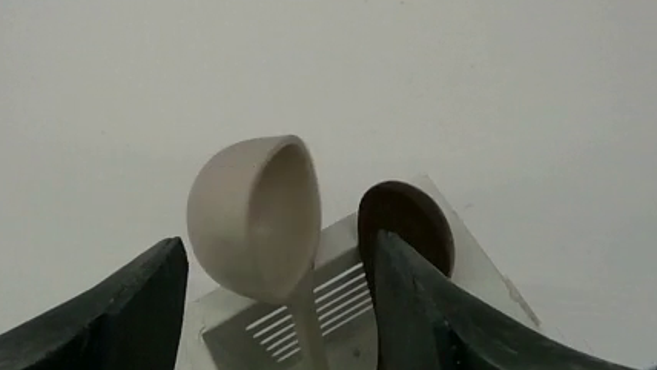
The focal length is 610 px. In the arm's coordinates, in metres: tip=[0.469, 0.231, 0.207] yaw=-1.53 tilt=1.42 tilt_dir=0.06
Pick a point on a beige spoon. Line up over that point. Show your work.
Beige spoon: at (255, 214)
Where the gripper would land: (300, 292)
Offset right in the image: about -0.008 m
Offset up in the image: about 0.013 m
Image right, in the arm's axes = (cos(yaw), sin(yaw)) = (cos(-1.53), sin(-1.53)) = (0.041, -0.999)
Image up, in the arm's axes = (-sin(yaw), cos(yaw)) = (0.999, 0.041)
Move = offset right * image right + offset up * image up = -0.008 * (0.041, -0.999) + 0.013 * (0.999, 0.041) = (0.013, 0.009) m
Target = tip + move = (0.469, 0.231) + (0.013, 0.009) = (0.482, 0.240) m
Distance to move = sqrt(0.013^2 + 0.009^2) = 0.016 m
Lined up to begin with (within 0.02 m)? 0.016 < 0.02, so yes
